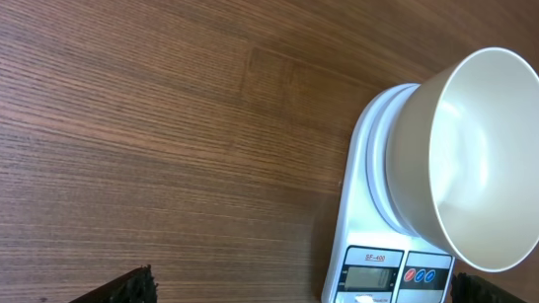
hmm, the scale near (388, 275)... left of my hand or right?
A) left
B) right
B)
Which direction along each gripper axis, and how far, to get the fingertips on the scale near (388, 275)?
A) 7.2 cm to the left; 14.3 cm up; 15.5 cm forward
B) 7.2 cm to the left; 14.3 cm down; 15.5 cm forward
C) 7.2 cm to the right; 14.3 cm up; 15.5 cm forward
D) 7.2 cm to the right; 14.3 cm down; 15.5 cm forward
D)
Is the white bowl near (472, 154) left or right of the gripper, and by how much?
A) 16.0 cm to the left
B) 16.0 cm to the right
B)
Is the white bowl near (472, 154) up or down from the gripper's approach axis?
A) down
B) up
A)
